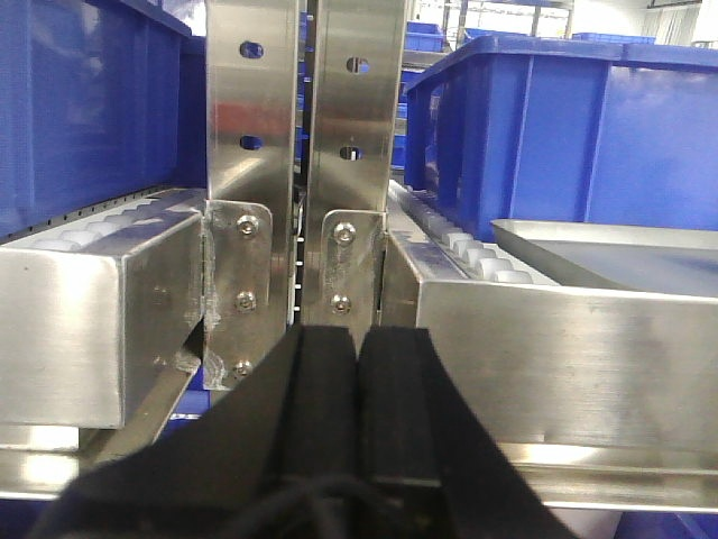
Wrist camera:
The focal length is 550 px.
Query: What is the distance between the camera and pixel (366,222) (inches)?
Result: 13.5 in
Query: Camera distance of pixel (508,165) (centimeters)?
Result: 47.4 cm
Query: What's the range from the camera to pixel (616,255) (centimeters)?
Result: 39.8 cm
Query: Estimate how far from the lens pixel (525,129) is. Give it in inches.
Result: 18.6 in
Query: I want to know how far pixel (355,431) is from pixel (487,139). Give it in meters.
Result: 0.418 m
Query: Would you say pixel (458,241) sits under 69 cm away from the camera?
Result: yep
